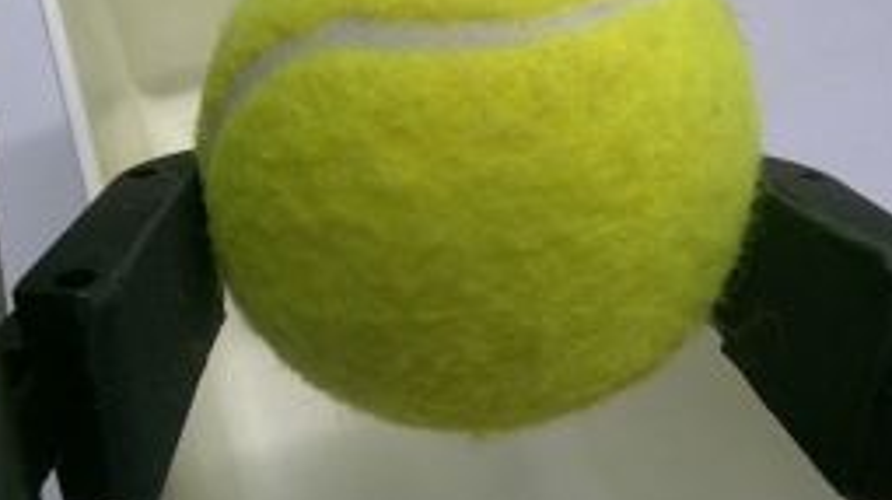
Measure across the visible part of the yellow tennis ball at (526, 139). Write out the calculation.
True span: about 5.2 cm
Edge pixels: (204, 194), (753, 102)
Apparent span = sqrt((753 - 204)^2 + (194 - 102)^2) = 557 px
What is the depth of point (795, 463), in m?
0.123
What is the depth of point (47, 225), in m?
0.233
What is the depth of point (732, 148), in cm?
6.9
